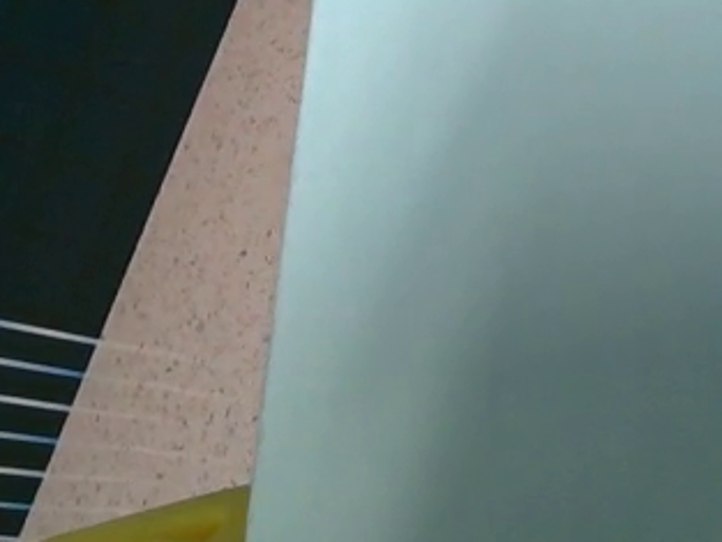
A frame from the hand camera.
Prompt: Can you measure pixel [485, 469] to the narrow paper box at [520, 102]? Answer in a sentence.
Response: They're about 0.028 m apart.

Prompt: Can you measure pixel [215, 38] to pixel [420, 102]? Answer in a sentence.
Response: They're about 0.383 m apart.

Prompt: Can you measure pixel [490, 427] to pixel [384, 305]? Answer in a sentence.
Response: They're about 0.012 m apart.

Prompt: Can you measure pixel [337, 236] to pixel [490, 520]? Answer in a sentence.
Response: They're about 0.024 m apart.

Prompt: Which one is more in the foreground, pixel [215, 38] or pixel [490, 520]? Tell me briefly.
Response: Should be pixel [490, 520].

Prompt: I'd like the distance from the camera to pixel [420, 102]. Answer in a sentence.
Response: The depth is 0.071 m.

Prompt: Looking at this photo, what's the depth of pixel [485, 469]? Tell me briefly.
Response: Estimated at 0.067 m.

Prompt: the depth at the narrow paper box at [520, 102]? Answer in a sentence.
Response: I'd say 0.069 m.

